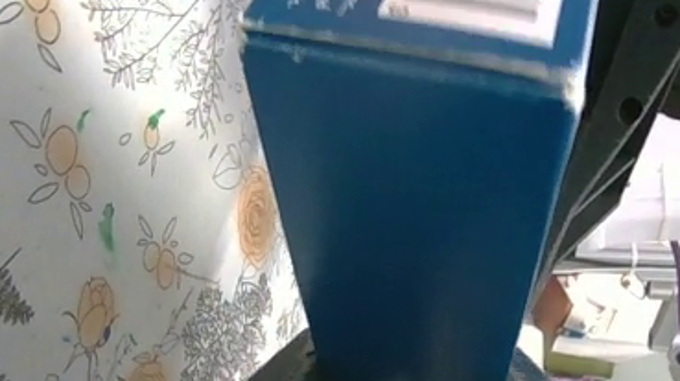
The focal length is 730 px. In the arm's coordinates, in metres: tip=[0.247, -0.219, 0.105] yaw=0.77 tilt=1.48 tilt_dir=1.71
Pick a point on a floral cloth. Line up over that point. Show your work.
Floral cloth: pixel (65, 275)
Going straight down, the gripper lands at: (17, 339)
Error right in the image ≈ 0.015 m
Error up in the image ≈ 0.016 m
Image right, in the arm's axes = (cos(yaw), sin(yaw)) = (cos(0.77), sin(0.77)) = (0.718, 0.696)
Image up, in the arm's axes = (-sin(yaw), cos(yaw)) = (-0.696, 0.718)
Move = error right * image right + error up * image up = 0.015 * (0.718, 0.696) + 0.016 * (-0.696, 0.718) = (0.000, 0.022) m
Target = tip + move = (0.247, -0.219) + (0.000, 0.022) = (0.247, -0.197) m
Distance to move = sqrt(0.000^2 + 0.022^2) = 0.022 m
Lined up already (within 0.02 m)? 0.022 >= 0.02, so no
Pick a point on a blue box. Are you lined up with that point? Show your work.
Blue box: pixel (421, 17)
Going straight down, the gripper lands at: (17, 339)
Error right in the image ≈ -0.080 m, after correcting for the viewing angle (in raw pixels, the point is right of the landing spot)
Error up in the image ≈ 0.038 m
Image right, in the arm's axes = (cos(yaw), sin(yaw)) = (cos(0.77), sin(0.77)) = (0.718, 0.696)
Image up, in the arm's axes = (-sin(yaw), cos(yaw)) = (-0.696, 0.718)
Move = error right * image right + error up * image up = -0.080 * (0.718, 0.696) + 0.038 * (-0.696, 0.718) = (-0.084, -0.028) m
Target = tip + move = (0.247, -0.219) + (-0.084, -0.028) = (0.163, -0.247) m
Distance to move = sqrt((-0.084)^2 + (-0.028)^2) = 0.089 m
Lined up (within 0.02 m)? 0.089 >= 0.02, so no
